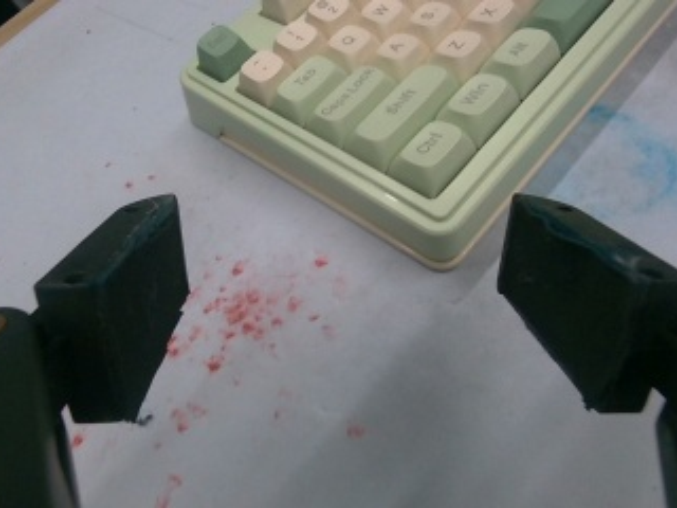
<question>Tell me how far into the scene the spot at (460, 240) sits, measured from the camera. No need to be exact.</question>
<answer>~0.14 m.</answer>
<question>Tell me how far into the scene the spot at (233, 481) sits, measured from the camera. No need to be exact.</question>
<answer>~0.13 m.</answer>
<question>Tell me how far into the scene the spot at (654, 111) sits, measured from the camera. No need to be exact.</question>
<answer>~0.16 m.</answer>
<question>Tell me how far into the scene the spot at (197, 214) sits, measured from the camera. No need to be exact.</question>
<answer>~0.19 m.</answer>
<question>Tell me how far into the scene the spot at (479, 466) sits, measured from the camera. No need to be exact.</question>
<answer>~0.12 m.</answer>
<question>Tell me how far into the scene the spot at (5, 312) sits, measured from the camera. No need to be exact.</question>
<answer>~0.07 m.</answer>
